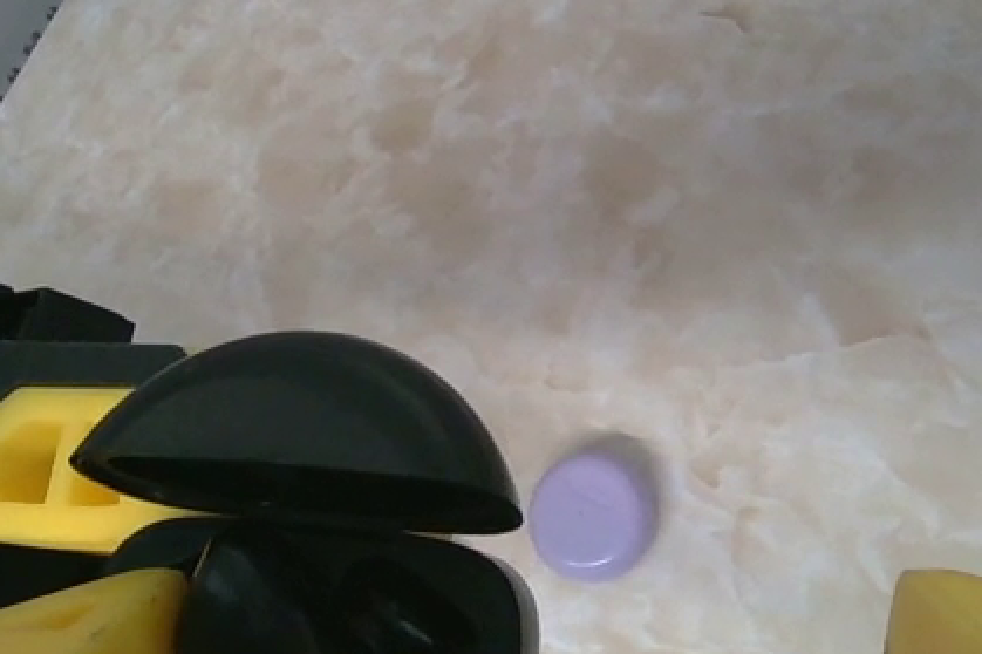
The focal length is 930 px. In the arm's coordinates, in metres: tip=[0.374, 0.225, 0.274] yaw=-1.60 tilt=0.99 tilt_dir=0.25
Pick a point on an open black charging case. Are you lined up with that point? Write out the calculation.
Open black charging case: at (341, 516)
Going straight down, the gripper lands at: (552, 618)
Gap right in the image: about -0.021 m
Gap up in the image: about 0.010 m
Image right, in the arm's axes = (cos(yaw), sin(yaw)) = (cos(-1.60), sin(-1.60)) = (-0.029, -1.000)
Image up, in the arm's axes = (-sin(yaw), cos(yaw)) = (1.000, -0.029)
Move = gap right * image right + gap up * image up = -0.021 * (-0.029, -1.000) + 0.010 * (1.000, -0.029) = (0.011, 0.021) m
Goal = tip + move = (0.374, 0.225) + (0.011, 0.021) = (0.385, 0.246) m
Distance to move = sqrt(0.011^2 + 0.021^2) = 0.024 m
Lined up (within 0.02 m)? 0.024 >= 0.02, so no
